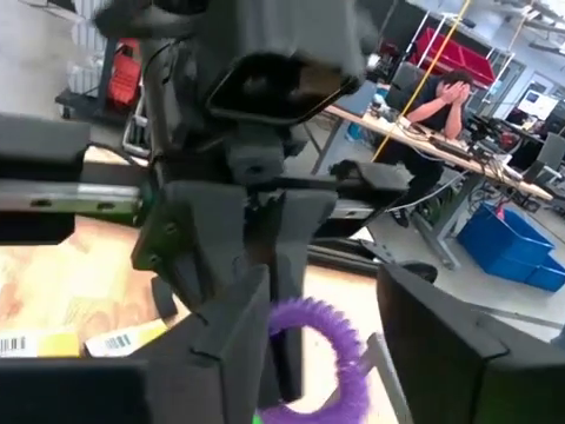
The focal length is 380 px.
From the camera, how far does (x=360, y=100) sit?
2039 millimetres

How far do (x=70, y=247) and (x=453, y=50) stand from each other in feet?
16.944

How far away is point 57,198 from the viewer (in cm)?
13.3

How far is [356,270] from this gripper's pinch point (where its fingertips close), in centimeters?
51.5

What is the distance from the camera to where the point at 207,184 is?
13.8 centimetres

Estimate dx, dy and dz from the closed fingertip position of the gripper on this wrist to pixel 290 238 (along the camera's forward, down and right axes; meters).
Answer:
(0.049, -0.008, -0.008)

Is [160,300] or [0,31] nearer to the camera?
[160,300]

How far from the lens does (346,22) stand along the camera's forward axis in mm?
139

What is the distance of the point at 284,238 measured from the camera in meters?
0.157

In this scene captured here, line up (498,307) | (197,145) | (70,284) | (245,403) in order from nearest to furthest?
(245,403), (197,145), (70,284), (498,307)

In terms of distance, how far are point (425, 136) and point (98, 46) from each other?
2.117 metres

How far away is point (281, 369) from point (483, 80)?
17.909 ft

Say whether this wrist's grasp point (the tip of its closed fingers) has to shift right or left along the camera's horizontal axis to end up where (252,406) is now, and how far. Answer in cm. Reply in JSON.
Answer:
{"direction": "left", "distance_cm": 1.8}

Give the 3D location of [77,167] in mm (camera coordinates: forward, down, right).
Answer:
(126, -15, -68)

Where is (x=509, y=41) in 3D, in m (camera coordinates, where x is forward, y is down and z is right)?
(4.730, -2.153, 2.867)

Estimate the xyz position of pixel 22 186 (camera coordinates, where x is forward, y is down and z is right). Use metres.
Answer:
(0.126, -0.008, -0.086)

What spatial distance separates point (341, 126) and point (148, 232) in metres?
2.402

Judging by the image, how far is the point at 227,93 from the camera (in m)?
0.141

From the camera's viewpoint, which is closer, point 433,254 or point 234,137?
point 234,137

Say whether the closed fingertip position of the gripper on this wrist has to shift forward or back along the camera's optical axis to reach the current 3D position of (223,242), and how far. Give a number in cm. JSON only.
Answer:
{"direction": "forward", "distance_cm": 3.4}

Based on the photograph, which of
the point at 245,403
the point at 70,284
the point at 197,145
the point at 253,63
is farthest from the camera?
the point at 70,284

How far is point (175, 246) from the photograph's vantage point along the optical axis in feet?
0.506

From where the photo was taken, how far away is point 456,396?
0.214 feet

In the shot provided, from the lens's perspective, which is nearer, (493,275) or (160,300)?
(160,300)

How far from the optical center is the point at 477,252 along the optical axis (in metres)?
3.147

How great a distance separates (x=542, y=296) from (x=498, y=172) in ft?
4.201

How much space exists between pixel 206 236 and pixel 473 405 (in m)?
0.101
